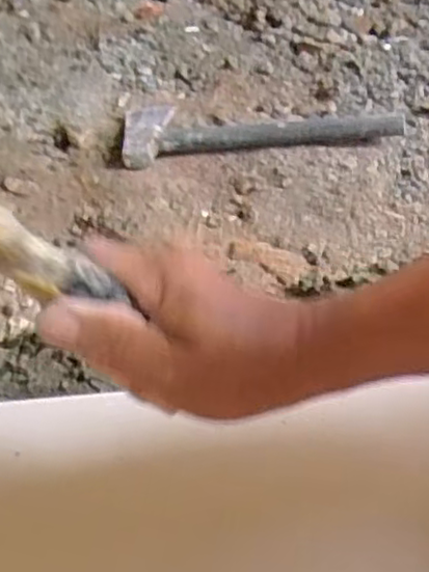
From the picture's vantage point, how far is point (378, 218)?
0.609m

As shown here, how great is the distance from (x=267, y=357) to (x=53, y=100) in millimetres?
555

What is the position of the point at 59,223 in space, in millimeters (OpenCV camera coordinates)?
(-144, -60, 652)

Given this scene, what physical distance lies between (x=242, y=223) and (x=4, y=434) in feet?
0.918

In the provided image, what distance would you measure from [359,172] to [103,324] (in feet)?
1.402

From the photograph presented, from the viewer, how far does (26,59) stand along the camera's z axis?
31.98 inches

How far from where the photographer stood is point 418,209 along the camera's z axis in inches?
24.27

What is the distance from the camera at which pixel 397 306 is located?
0.292m

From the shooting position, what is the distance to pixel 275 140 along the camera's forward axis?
658 millimetres

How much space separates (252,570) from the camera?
0.431 meters

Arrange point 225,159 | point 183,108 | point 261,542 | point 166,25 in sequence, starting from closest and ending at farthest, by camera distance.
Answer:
point 261,542 → point 225,159 → point 183,108 → point 166,25

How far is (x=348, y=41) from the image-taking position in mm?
786

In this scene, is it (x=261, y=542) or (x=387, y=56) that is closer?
(x=261, y=542)

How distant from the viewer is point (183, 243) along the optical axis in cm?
61.4

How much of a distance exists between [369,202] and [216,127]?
0.596 ft

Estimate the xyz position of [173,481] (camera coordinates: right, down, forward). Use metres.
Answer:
(-0.024, 0.120, 0.444)

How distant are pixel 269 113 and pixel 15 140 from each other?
0.267 m

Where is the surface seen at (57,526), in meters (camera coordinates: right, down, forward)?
(-0.091, 0.140, 0.430)

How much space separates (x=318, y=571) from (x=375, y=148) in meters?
0.391

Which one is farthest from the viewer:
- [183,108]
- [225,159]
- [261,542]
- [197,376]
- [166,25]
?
[166,25]

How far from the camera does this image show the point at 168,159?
67.4 centimetres

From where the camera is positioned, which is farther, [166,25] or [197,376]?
[166,25]

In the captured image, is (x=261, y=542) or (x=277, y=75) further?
(x=277, y=75)
